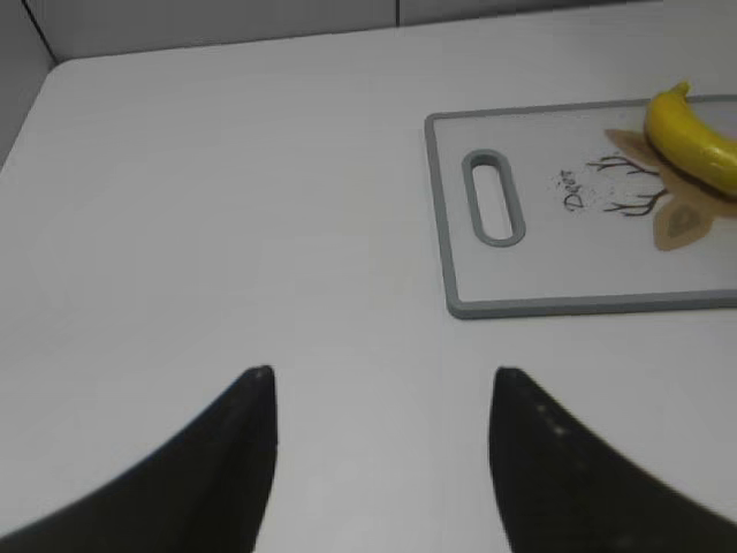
Prompt: Is the banana positioned to the left or right of the gripper in this frame?
Response: Right

Prompt: What's the z-distance of the banana from the camera?
Response: 44.6 cm

